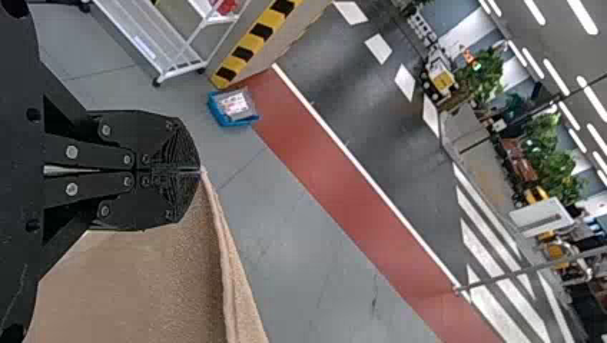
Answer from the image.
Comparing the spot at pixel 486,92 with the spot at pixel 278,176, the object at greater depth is the spot at pixel 486,92.
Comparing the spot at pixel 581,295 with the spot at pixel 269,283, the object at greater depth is the spot at pixel 581,295.
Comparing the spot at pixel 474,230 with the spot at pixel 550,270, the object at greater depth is the spot at pixel 550,270.
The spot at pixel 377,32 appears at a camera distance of 7.38 m.
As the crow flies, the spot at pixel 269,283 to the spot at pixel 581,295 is 8.37 m.
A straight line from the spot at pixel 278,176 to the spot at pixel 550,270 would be 7.57 m long.
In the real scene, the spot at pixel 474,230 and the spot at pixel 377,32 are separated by 5.13 m, point to point.
